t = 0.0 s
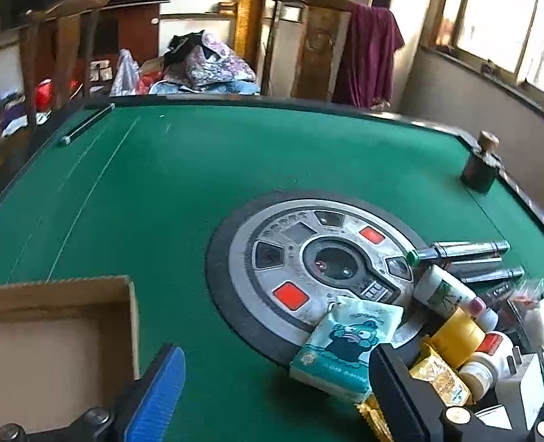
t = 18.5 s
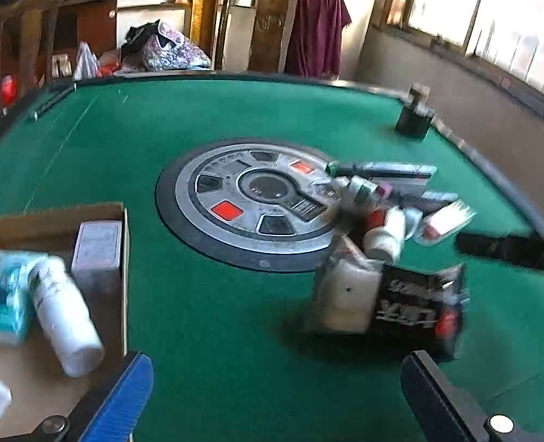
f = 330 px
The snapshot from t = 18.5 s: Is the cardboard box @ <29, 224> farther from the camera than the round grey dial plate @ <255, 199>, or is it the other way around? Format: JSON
{"result": "round grey dial plate"}

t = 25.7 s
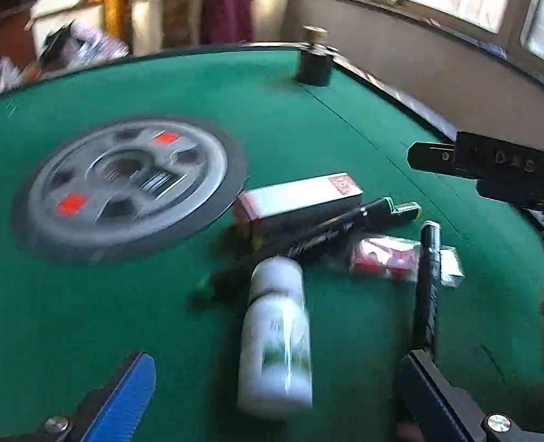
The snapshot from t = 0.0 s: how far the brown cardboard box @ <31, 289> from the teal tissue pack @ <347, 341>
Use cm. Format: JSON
{"result_cm": 22.6}

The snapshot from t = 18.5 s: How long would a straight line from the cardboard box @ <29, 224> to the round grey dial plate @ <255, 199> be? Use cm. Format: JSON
{"result_cm": 21.0}

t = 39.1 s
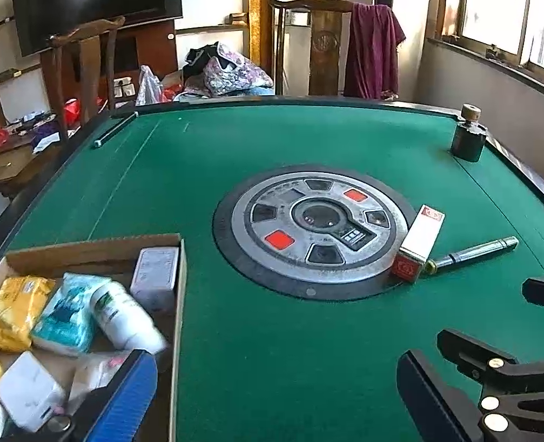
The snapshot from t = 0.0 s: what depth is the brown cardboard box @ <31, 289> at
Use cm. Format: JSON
{"result_cm": 19.1}

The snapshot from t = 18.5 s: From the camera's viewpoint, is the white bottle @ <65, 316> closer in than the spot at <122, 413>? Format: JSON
{"result": false}

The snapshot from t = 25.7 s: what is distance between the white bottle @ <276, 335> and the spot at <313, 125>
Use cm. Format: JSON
{"result_cm": 29.2}

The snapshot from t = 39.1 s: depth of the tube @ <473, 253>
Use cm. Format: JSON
{"result_cm": 29.6}

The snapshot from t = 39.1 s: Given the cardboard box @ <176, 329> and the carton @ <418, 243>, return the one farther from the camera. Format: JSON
{"result": "carton"}

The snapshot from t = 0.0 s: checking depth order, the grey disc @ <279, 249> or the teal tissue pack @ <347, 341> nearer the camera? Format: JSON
{"result": "teal tissue pack"}

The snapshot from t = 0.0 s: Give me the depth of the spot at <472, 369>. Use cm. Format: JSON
{"result_cm": 18.8}

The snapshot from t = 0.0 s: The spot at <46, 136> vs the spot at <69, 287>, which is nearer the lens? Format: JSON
{"result": "spot at <69, 287>"}

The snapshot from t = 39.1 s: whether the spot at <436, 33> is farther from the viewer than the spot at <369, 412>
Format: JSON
{"result": true}

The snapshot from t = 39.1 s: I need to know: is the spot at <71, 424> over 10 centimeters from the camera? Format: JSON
{"result": false}

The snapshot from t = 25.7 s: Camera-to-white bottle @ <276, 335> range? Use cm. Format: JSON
{"result_cm": 14.4}

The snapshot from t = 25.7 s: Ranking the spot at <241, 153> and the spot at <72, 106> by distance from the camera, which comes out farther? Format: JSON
{"result": "spot at <72, 106>"}

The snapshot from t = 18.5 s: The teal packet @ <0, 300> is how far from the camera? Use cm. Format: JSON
{"result_cm": 16.5}

